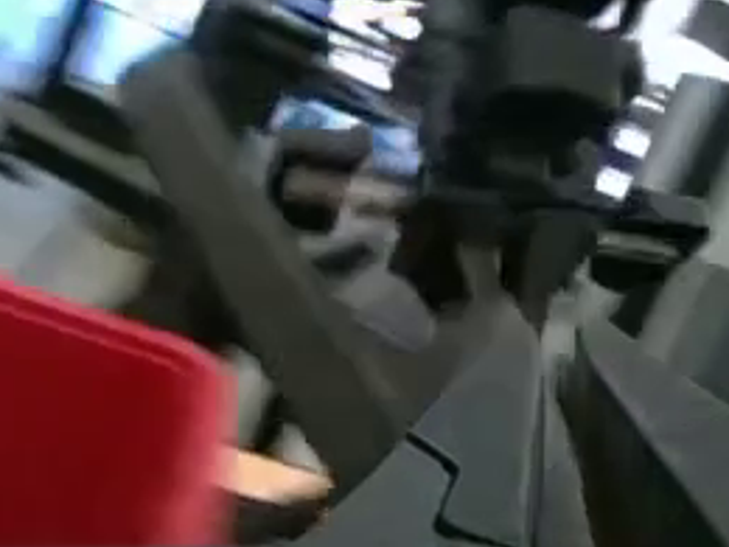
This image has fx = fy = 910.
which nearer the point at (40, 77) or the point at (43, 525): The point at (43, 525).
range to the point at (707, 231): 381 millimetres.
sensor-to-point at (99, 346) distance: 548 millimetres.
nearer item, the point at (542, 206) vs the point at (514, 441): The point at (514, 441).
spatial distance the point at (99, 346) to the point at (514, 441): 502 millimetres.
